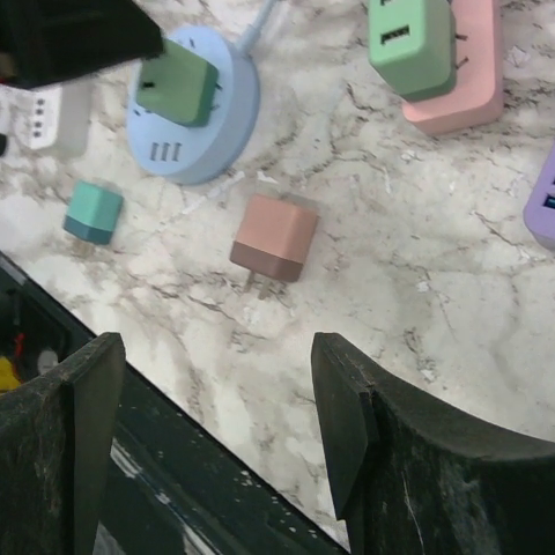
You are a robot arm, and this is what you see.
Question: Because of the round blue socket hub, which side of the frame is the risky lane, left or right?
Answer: left

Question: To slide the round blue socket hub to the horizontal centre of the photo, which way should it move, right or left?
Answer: right

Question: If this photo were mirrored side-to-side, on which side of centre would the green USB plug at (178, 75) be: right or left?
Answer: right

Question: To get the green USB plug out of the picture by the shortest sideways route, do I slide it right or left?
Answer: left

